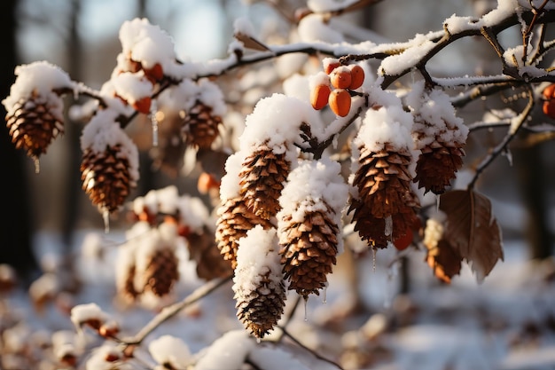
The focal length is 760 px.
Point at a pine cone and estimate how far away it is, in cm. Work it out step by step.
Pixel: (259, 281)
Endpoints: (258, 225), (260, 337)
Size in the image = √((260 − 258)² + (337 − 225)²) = 112 px
True size ≈ 5.6 cm
Distance = focal length × true size ÷ size in the image = 760 × 5.6 ÷ 112 = 38.0 cm
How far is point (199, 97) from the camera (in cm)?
51.0
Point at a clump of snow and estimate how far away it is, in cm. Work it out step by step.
Pixel: (314, 190)
Endpoints: (277, 214), (341, 177)
Size in the image = √((341 − 277)² + (214 − 177)²) = 74 px
True size ≈ 3.6 cm
Distance = focal length × true size ÷ size in the image = 760 × 3.6 ÷ 74 = 37.0 cm
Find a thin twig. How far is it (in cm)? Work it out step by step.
Pixel: (176, 309)
Endpoints: (124, 342), (231, 274)
Size in the image = √((231 − 124)² + (342 − 274)²) = 127 px
True size ≈ 9.0 cm
Distance = focal length × true size ÷ size in the image = 760 × 9.0 ÷ 127 = 53.9 cm
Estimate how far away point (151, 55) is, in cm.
47.9
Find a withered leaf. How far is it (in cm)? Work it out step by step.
Pixel: (472, 230)
Endpoints: (455, 190), (489, 271)
Size in the image = √((489 − 455)² + (271 − 190)²) = 88 px
True size ≈ 5.4 cm
Distance = focal length × true size ÷ size in the image = 760 × 5.4 ÷ 88 = 46.6 cm
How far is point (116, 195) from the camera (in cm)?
47.2
